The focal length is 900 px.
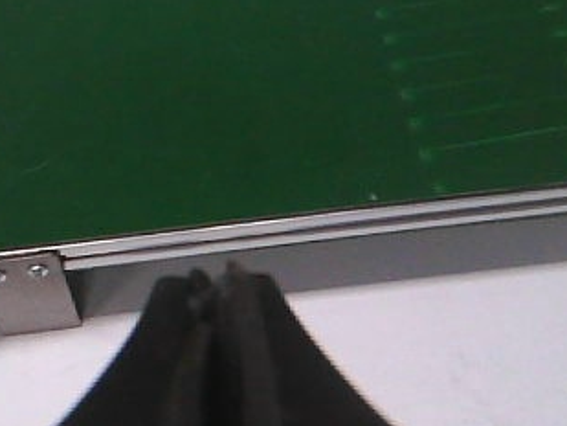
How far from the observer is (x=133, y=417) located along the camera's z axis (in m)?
0.08

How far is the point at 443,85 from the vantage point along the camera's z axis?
1.222 feet

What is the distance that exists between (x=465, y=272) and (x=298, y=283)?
0.243 ft

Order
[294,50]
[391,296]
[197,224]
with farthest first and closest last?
[391,296] > [294,50] > [197,224]

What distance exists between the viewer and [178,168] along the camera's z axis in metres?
0.35

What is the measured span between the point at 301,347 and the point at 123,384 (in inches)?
0.76

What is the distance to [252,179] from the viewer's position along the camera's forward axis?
0.35m

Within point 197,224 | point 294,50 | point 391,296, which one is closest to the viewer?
point 197,224

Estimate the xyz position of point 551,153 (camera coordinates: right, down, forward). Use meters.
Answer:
(0.103, -0.024, 0.358)

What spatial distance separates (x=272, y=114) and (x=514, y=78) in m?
0.10

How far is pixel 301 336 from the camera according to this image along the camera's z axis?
3.93 inches

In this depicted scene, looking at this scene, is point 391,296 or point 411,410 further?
point 391,296

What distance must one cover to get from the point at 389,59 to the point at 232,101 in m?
0.07

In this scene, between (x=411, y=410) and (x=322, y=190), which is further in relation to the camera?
(x=411, y=410)

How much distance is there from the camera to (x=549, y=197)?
1.166ft

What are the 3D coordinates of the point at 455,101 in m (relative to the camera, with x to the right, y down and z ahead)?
(0.070, -0.045, 0.369)

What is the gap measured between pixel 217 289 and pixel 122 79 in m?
0.26

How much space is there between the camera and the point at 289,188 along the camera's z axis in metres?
0.35

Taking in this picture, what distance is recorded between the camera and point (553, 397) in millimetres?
385

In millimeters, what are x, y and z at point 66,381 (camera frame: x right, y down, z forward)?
(-90, 69, 377)

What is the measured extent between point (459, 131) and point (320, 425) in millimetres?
292

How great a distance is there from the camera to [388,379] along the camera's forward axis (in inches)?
15.18
